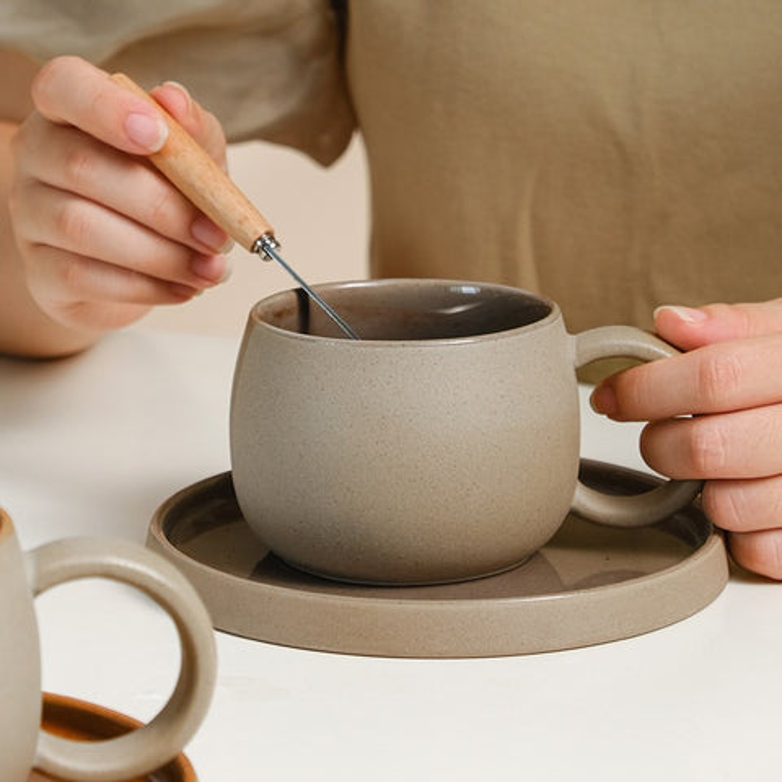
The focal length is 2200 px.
Work out how far point (505, 430) is from the camera's viewpoint. I need it in cm. Leave out the unit. 57.1
Please give distance of the ceramic mug at (419, 430) from the ceramic saucer at (460, 613). I need it in cm. Leave out the unit. 4.8
Find the depth of point (540, 370). I need it in cm. Leave out the unit. 57.8
how far away is the mug rim at (408, 281) from the camera in this shot
I need it in cm. Leave out the unit. 63.9
Where along the depth axis is the ceramic saucer at (460, 613), counting from the camera? I need it in cm. Leave out the unit. 55.9
